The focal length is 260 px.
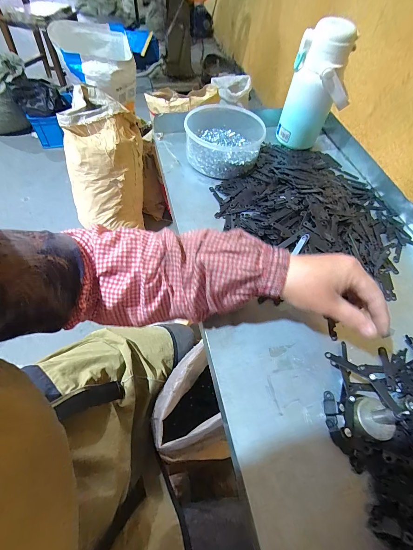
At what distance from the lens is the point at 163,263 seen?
28.1 centimetres

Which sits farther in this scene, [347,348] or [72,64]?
[72,64]

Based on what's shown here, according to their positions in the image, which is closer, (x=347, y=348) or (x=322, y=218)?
(x=347, y=348)

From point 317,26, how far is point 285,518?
26.65 inches

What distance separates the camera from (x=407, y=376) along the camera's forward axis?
31.5cm

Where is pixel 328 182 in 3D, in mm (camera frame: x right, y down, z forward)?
(228, -174, 490)

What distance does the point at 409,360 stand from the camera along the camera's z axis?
0.330m

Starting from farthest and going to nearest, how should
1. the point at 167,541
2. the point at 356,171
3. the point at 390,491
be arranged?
the point at 356,171 > the point at 167,541 > the point at 390,491

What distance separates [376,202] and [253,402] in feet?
1.432

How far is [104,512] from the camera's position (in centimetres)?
32.8

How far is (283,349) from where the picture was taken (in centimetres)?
32.6

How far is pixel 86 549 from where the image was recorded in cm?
29.8

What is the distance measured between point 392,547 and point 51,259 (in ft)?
1.294

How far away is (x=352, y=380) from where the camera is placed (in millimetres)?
311

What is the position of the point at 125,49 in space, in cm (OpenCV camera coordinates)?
(-40.5, -113.7, 131.6)

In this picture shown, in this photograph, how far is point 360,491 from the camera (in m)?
0.252

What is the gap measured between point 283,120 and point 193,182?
0.835 feet

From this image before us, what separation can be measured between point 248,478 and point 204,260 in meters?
0.214

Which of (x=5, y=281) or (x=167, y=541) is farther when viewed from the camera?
(x=167, y=541)

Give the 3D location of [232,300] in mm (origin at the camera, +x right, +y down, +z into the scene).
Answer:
(29, 28, 286)

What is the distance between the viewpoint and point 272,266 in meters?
0.271

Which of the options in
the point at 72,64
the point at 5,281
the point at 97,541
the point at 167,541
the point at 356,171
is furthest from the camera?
the point at 72,64

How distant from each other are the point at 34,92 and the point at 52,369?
192.0 cm
